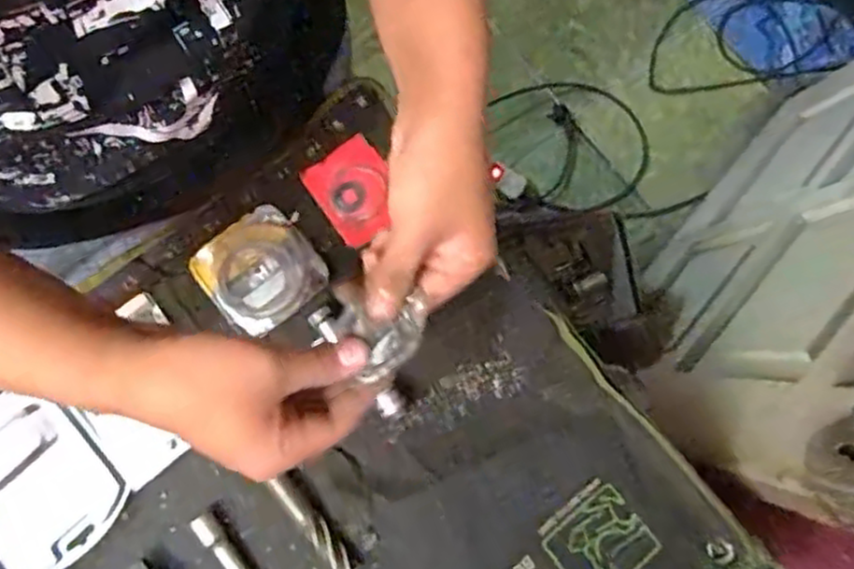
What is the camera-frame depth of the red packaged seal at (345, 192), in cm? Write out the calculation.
Opposite edges: (330, 153), (385, 231)
Physical size parallel to the image plane ≈ 8.5 cm
Size in pixels = √((385 - 330)² + (231 - 153)²) = 95 px
Focal length ≈ 720 px
Depth = focal length × physical size / size in pixels = 720 × 8.5 / 95 = 64.4 cm
